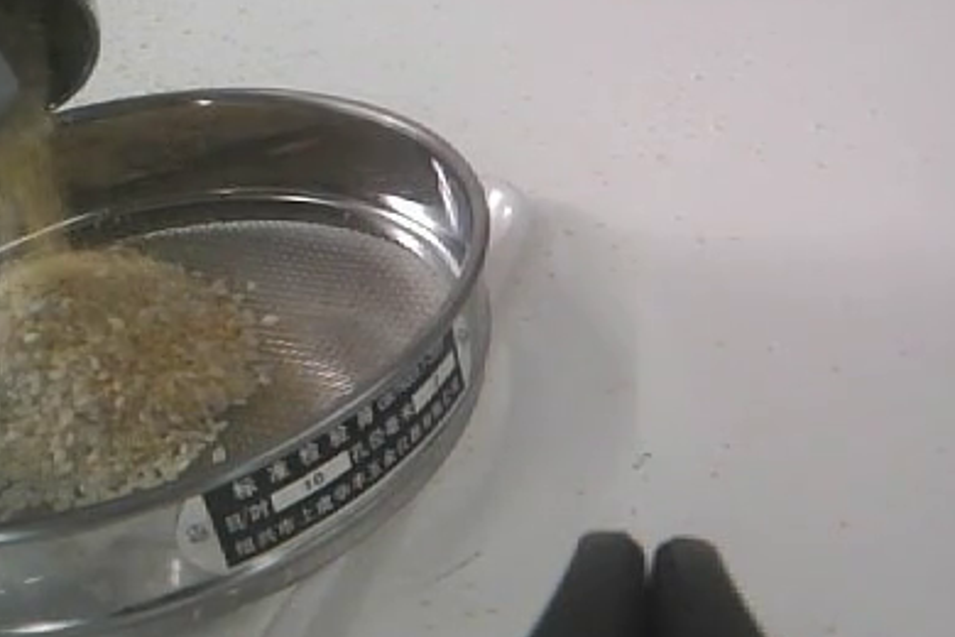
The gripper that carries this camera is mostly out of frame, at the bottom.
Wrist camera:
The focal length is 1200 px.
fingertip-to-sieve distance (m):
0.34
